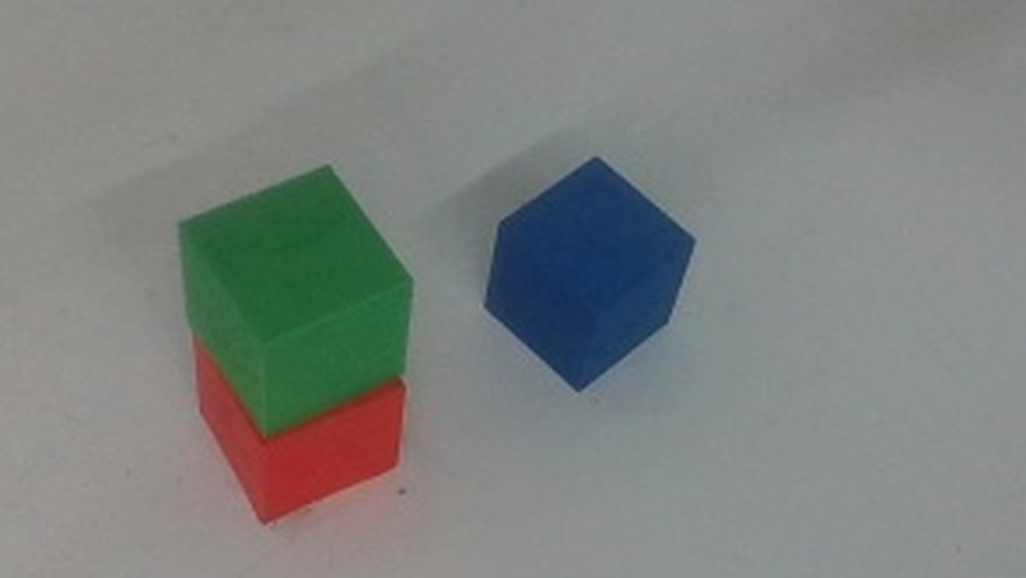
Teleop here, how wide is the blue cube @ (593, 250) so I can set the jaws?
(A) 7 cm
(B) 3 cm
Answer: A
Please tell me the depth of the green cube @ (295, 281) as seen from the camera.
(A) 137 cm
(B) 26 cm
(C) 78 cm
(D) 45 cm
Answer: D
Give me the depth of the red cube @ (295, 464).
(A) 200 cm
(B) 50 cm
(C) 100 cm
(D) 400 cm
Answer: B
